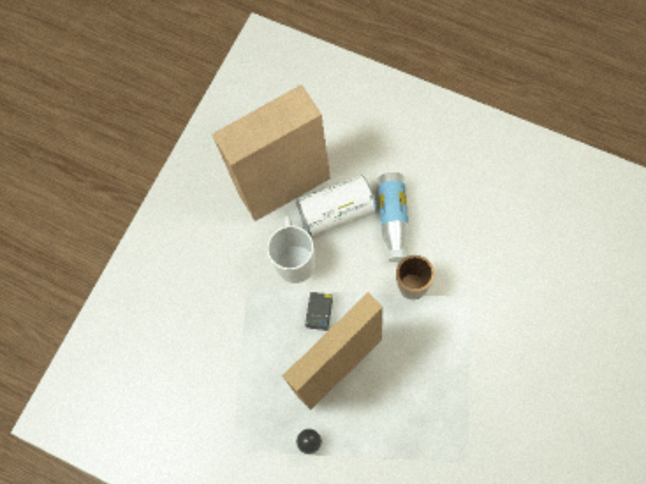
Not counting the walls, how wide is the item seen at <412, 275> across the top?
5.2 centimeters.
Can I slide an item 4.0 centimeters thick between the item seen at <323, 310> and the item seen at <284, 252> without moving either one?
No.
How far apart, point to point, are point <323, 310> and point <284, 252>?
12.9 centimeters.
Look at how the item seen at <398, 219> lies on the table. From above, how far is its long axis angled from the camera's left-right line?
87°.
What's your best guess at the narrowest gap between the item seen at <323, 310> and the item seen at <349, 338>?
4.4 centimeters.
